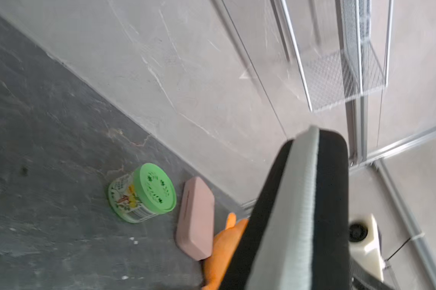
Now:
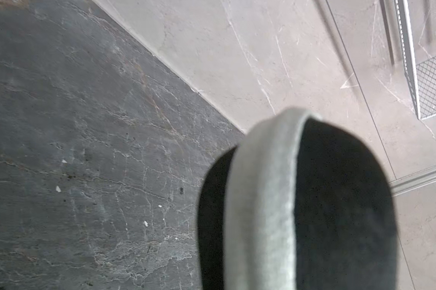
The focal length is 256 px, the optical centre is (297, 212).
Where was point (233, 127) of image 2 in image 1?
[114, 108]
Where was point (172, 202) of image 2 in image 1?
[7, 184]
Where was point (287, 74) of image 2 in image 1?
[177, 55]
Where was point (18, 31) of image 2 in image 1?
out of view
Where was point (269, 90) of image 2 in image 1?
[158, 70]
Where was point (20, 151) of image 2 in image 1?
out of view
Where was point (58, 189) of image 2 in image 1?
out of view
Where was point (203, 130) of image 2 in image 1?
[66, 105]
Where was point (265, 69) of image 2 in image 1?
[150, 45]
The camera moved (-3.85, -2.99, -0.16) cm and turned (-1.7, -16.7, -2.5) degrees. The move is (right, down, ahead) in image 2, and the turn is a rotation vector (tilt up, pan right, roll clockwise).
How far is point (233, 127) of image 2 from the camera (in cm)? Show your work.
Same point in image 1: (114, 108)
Lens distortion: small, but non-square pixels can throw off triangulation
Depth by eye ≈ 46.7 cm
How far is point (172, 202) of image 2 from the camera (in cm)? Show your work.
Same point in image 1: (7, 184)
Lens distortion: small
Without the rotation = (7, 184) rotated by (1.7, 16.7, 2.5) degrees = (138, 175)
Shift in x = 138 - 172 = -34 px
Pixels from centre = 138 - 297 = -159 px
Depth = (focal length · move right - pixels from centre · move ahead) / shift = (256 · (-3.85) - (-159) · (-0.16)) / (-34) = (-985.6 - 25.44) / (-34) = -1011.04 / (-34) = 29.7 cm
